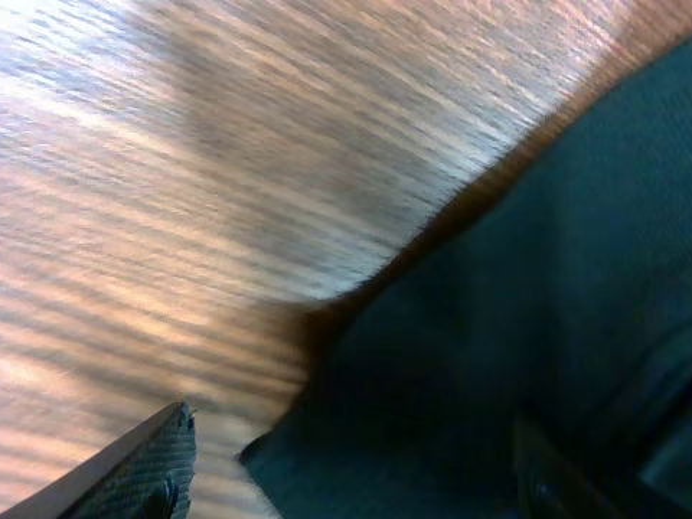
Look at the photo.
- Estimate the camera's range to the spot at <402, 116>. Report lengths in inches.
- 3.3 in
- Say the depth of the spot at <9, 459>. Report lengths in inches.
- 3.9 in
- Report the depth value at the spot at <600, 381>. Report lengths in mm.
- 109 mm
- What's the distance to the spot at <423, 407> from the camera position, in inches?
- 4.2 in
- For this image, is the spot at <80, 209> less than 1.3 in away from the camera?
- no
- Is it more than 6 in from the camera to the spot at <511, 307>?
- no
